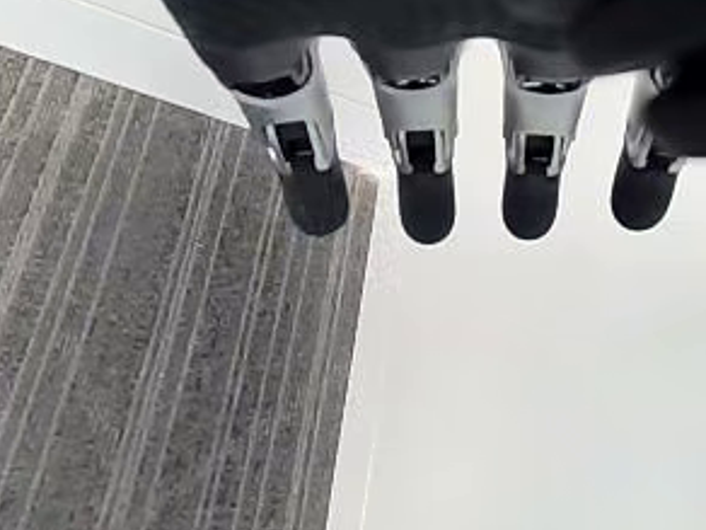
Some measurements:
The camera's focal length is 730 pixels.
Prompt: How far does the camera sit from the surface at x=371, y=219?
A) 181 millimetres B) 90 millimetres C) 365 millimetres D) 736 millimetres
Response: D

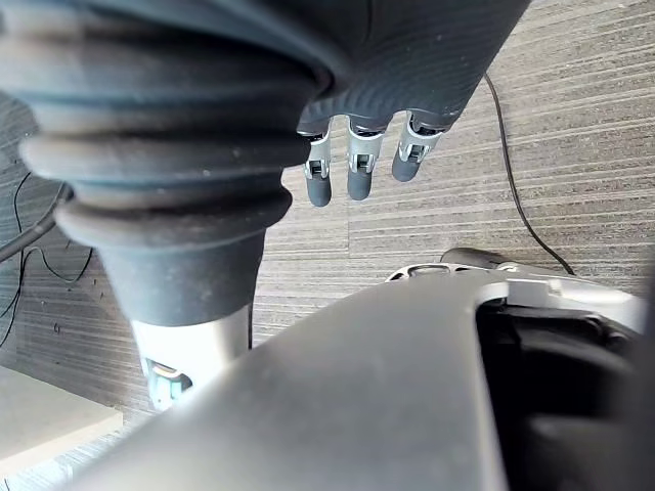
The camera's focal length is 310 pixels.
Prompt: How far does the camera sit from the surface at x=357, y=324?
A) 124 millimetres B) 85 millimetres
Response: B

